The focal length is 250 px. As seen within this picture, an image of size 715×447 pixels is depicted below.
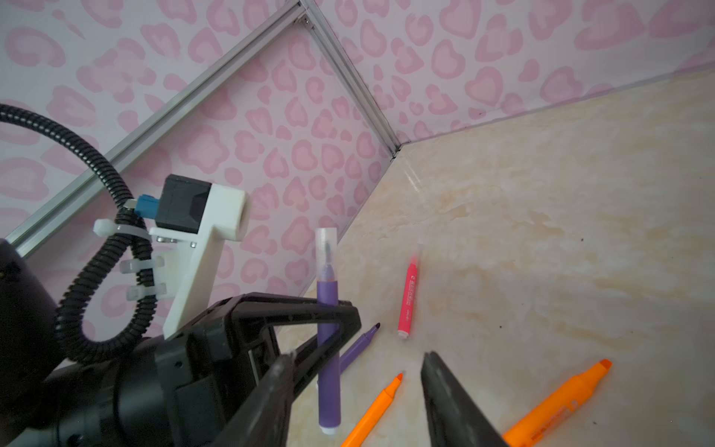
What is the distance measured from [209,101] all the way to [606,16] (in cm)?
65.7

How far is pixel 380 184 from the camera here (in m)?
0.641

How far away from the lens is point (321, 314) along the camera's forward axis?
0.163 meters

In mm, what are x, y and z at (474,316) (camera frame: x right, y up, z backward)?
(138, -100, -291)

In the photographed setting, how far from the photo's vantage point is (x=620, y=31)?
1.128 feet

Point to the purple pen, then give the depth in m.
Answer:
(329, 386), 0.167 m

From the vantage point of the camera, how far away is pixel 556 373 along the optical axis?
21.7cm

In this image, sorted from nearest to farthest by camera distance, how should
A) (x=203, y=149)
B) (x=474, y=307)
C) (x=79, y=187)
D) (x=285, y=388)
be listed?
1. (x=285, y=388)
2. (x=474, y=307)
3. (x=79, y=187)
4. (x=203, y=149)

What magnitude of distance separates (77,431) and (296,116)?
1.940ft

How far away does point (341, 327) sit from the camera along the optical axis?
168 mm

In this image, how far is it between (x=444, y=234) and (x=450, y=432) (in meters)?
0.355

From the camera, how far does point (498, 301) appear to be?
28.5 cm

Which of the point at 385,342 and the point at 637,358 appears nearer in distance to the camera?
the point at 637,358

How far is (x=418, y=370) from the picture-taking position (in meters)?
0.293

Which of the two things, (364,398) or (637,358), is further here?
(364,398)

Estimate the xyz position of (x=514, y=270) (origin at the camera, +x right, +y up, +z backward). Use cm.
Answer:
(18.8, -5.0, -29.5)

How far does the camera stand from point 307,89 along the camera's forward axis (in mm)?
616

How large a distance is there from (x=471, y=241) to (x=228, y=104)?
52.7 centimetres
